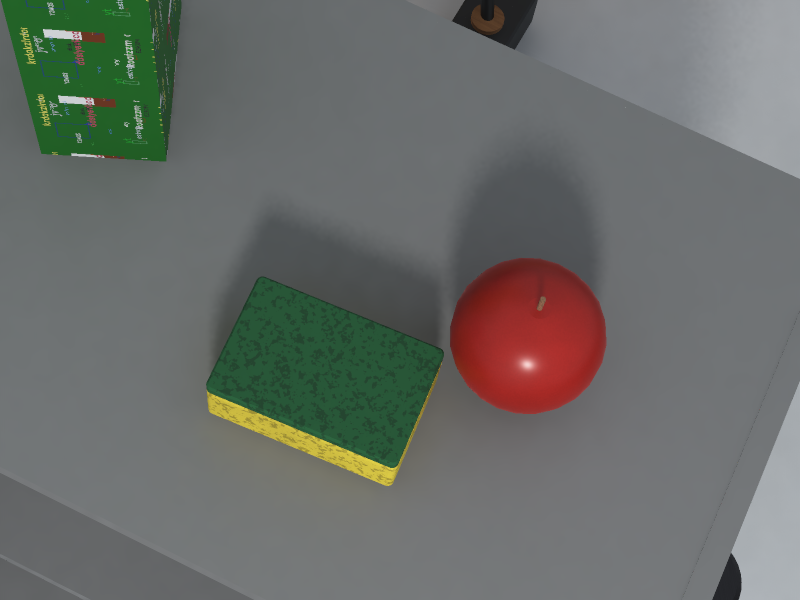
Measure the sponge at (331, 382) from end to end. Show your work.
Actual size ~ 9.2 cm
Edges: (227, 339), (419, 419)
Apparent size = sqrt((419 - 227)**2 + (419 - 339)**2) = 208 px
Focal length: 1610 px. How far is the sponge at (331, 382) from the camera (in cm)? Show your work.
Distance from the camera = focal length * actual size / apparent size = 1610 * 9.2 / 208 = 71.2 cm
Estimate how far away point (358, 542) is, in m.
0.717
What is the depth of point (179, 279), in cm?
76.0
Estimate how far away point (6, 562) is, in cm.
116.0
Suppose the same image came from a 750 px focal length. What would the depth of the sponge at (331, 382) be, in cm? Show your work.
Distance from the camera = focal length * actual size / apparent size = 750 * 9.2 / 208 = 33.2 cm
